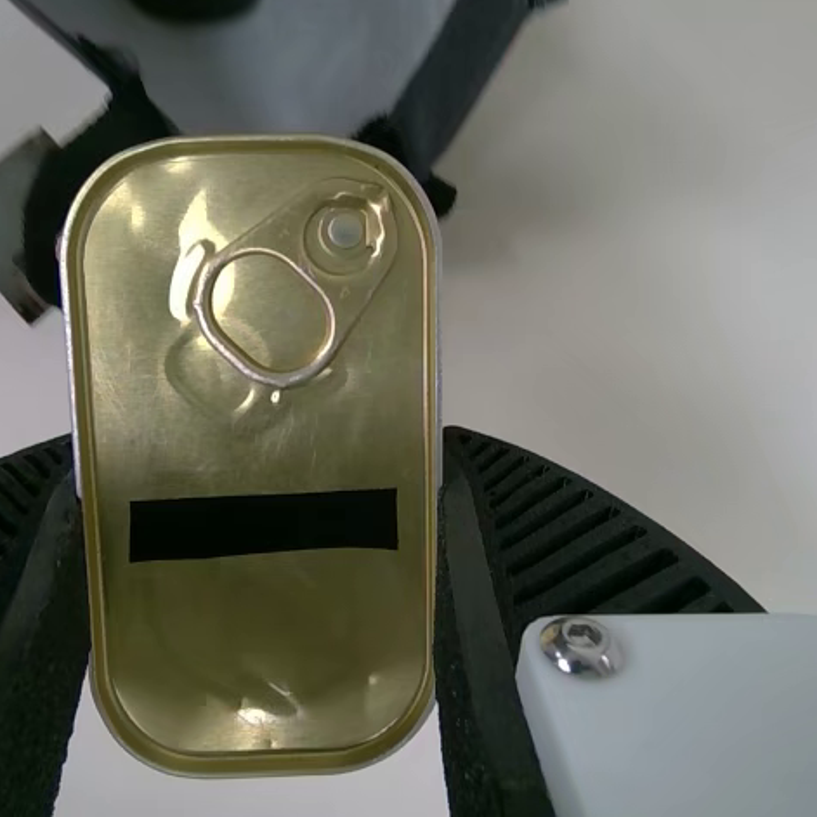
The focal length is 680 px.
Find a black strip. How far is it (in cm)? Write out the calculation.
Location: (264, 526)
Endpoints: (131, 531), (396, 519)
Span in the image = √((396 - 131)² + (531 - 519)²) = 265 px
Physical span ≈ 4.0 cm
Distance = focal length × physical span / span in the image = 680 × 4.0 / 265 = 10.3 cm
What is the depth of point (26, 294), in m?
0.280
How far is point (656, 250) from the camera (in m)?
0.279
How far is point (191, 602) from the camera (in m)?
0.104
